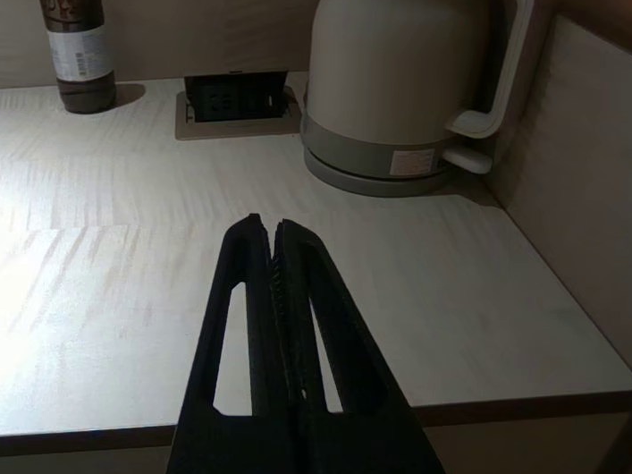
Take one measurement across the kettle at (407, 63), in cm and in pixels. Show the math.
True size ~ 16.7 cm
Opposite edges: (311, 50), (523, 80)
Size in the image = sqrt((523 - 311)**2 + (80 - 50)**2) = 214 px
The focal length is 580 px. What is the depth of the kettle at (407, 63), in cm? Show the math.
Distance = focal length * true size / size in the image = 580 * 16.7 / 214 = 45.3 cm
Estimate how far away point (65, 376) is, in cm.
35.4
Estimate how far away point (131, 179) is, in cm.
53.6
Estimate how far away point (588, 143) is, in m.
0.365
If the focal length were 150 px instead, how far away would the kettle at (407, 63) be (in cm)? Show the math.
Distance = focal length * true size / size in the image = 150 * 16.7 / 214 = 11.7 cm
